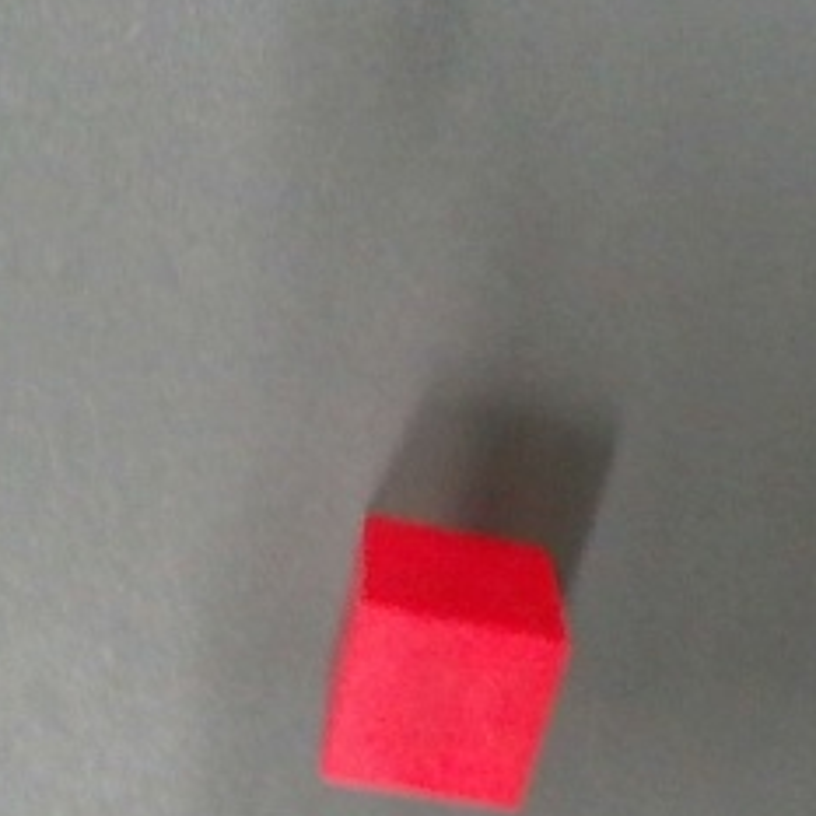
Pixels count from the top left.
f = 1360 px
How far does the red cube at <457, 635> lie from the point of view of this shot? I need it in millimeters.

219 mm.

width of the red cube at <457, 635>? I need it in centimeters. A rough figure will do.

4 cm.

